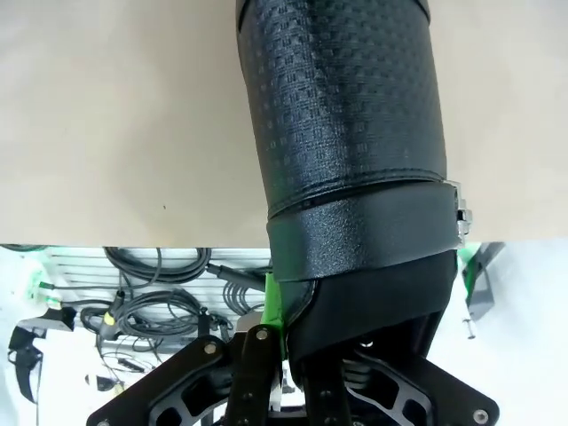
(1) Tell me how far into the scene pixel [16, 176] sits, measured from the camera. [centimetres]
Solution: 20.5 centimetres.
(2) distance camera pixel [179, 215]
[centimetres]
Solution: 25.1 centimetres.
(3) Pixel [385, 173] is how far from the camera? [centimetres]
Solution: 8.2 centimetres.
(4) i need the depth for pixel [285, 324]
[centimetres]
Solution: 10.3 centimetres.
(5) Based on this photo, what's the distance between pixel [214, 271] and pixel [285, 324]? [centimetres]
Solution: 43.1 centimetres.
(6) I'd like to know the distance between pixel [17, 221] and pixel [16, 176]. [centimetres]
Solution: 6.7 centimetres.
(7) what's the real distance pixel [28, 82] to pixel [385, 173]
[centimetres]
Solution: 22.4 centimetres.
